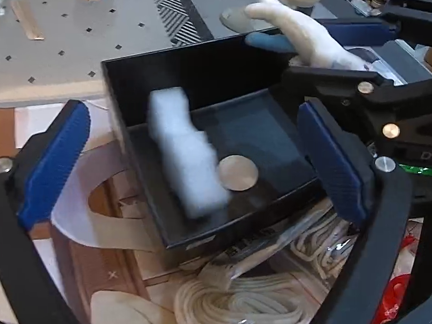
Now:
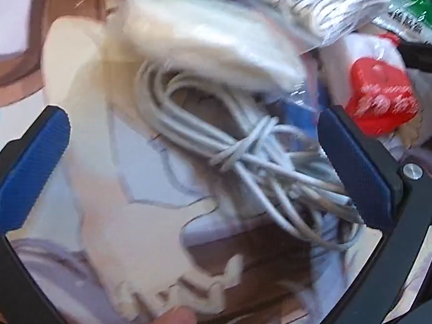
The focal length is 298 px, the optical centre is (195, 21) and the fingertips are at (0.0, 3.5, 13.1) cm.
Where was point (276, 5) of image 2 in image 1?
[311, 265]
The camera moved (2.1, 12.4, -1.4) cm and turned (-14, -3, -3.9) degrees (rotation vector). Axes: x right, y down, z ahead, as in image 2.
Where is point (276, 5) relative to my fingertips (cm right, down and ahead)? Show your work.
In image 1: (311, 265)
Lens distortion: too large to triangulate
Depth ≈ 16.3 cm
Right of the camera ≈ 4.6 cm
Down from the camera ≈ -0.9 cm
Offset = (right, down, depth) − fingertips = (4.6, -0.9, 16.3) − (0.0, 3.5, 13.1) = (4.6, -4.4, 3.2) cm
Is that point where the fingertips would close? no
